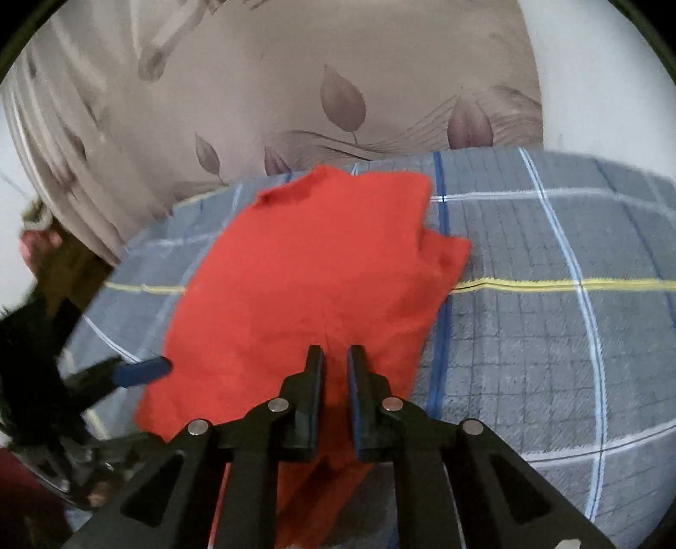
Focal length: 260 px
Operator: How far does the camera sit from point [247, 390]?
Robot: approx. 0.144 metres
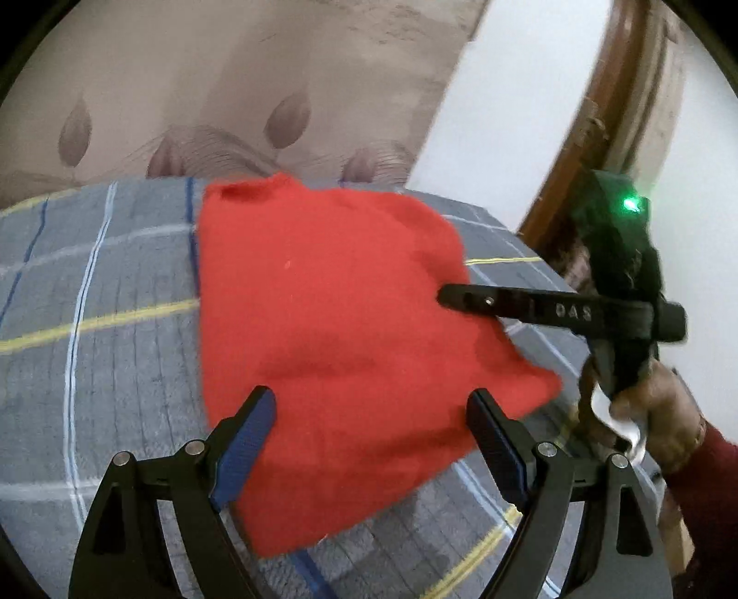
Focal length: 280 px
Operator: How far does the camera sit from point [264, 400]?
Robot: approx. 0.102 metres
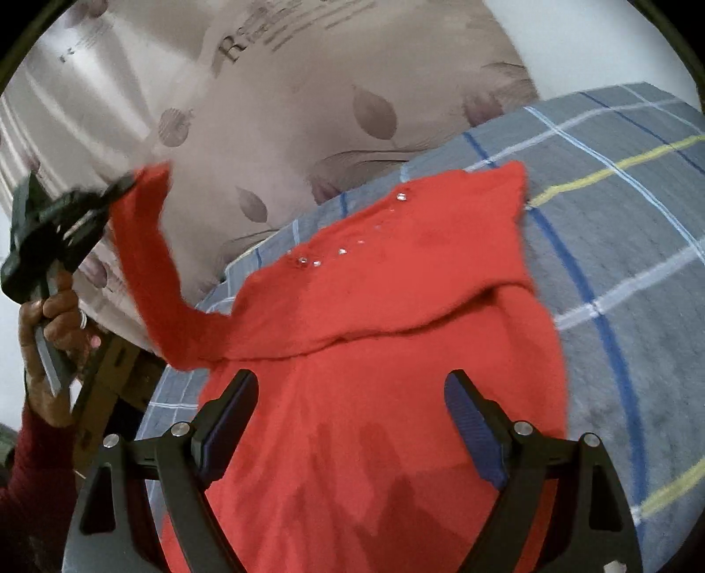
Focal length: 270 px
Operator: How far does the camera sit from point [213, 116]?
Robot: approx. 0.324 metres
